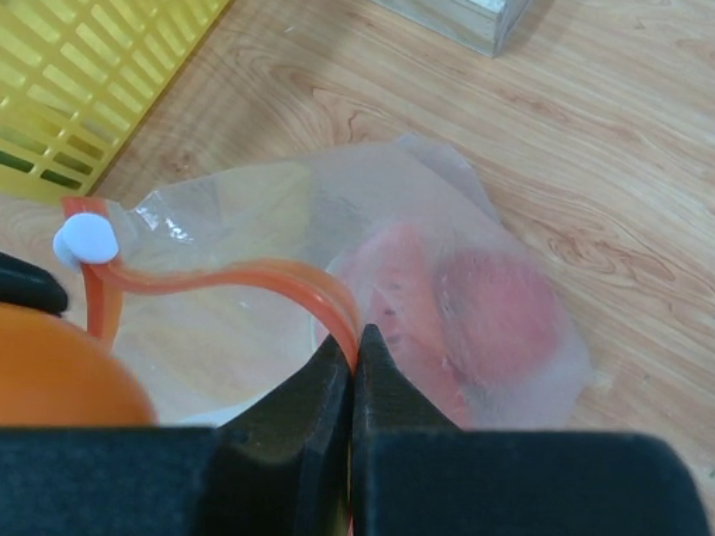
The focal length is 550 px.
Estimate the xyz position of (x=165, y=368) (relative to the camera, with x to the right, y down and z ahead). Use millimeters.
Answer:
(-133, 70, 384)

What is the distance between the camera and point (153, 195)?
41.0cm

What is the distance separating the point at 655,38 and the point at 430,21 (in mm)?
162

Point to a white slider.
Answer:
[86, 237]

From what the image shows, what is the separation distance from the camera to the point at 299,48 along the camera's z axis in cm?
42.5

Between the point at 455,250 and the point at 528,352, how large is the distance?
3.20 inches

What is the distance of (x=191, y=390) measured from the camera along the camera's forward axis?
14.89 inches

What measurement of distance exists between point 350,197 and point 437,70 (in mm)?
116

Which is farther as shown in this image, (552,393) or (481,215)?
(481,215)

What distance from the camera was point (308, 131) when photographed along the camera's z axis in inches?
16.09

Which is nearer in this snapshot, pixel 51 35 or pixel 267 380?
pixel 51 35

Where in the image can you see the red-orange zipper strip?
[238,277]

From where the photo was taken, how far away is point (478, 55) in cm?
39.9

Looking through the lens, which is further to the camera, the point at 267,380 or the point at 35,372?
the point at 267,380

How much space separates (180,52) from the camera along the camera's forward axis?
16.46 inches

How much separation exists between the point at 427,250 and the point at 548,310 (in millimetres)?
87

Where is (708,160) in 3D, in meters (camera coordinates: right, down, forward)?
(0.238, -0.073, 0.356)

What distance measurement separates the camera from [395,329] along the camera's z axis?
34.0 centimetres

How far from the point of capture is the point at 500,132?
1.260 ft
